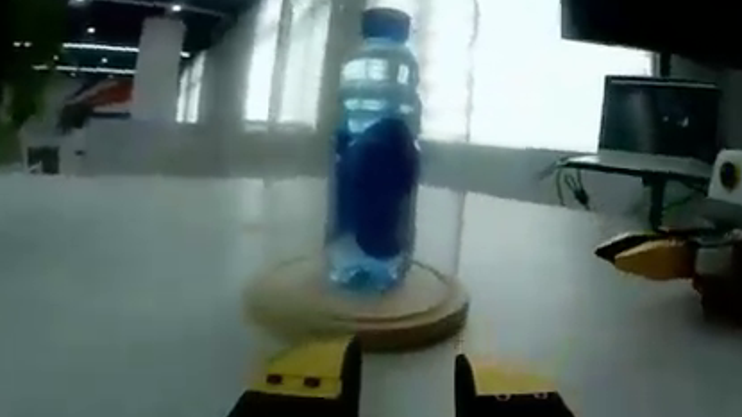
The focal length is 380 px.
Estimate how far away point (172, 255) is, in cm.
32.5
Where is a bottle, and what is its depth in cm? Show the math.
Pixel: (369, 233)
Endpoints: (333, 147), (417, 154)
Size in pixels = sqrt((417 - 333)**2 + (154 - 147)**2) = 84 px
Real size ~ 6.1 cm
Depth = focal length * real size / size in pixels = 380 * 6.1 / 84 = 27.6 cm
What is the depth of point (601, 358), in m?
0.200
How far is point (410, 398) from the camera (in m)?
0.165
